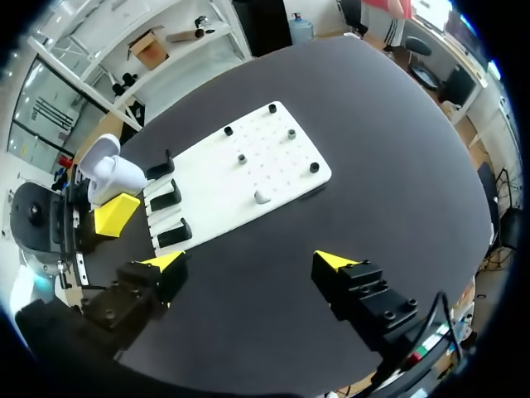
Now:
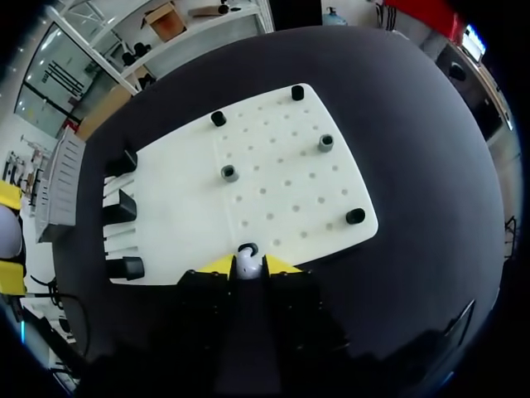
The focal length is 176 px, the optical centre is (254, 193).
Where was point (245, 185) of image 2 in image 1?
[251, 164]
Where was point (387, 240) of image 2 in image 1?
[340, 179]
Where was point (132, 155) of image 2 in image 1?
[171, 161]
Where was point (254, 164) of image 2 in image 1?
[254, 152]
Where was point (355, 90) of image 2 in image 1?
[310, 97]
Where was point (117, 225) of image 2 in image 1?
[165, 210]
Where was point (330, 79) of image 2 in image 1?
[292, 93]
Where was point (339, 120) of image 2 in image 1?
[299, 119]
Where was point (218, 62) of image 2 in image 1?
[215, 91]
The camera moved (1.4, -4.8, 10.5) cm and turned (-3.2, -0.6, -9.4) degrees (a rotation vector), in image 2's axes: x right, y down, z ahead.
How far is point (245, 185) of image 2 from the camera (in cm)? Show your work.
In image 1: (251, 164)
Lens distortion: small
Corrected for the turn = (251, 164) rotated by (3.2, 0.6, 9.4) degrees = (258, 154)
Disparity in y = 154 − 185 = -31 px
Pixels from centre = 154 − 193 = -39 px
Depth = (focal length × move down − pixels from centre × move ahead) / disparity = (176 × (-4.8) − (-39) × 10.5) / (-31) = (-844.8 − (-409.5)) / (-31) = -435.3 / (-31) = 14.0 cm
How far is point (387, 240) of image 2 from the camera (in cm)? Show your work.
In image 1: (340, 179)
Lens distortion: too large to triangulate
Estimated depth ≈ 10.8 cm
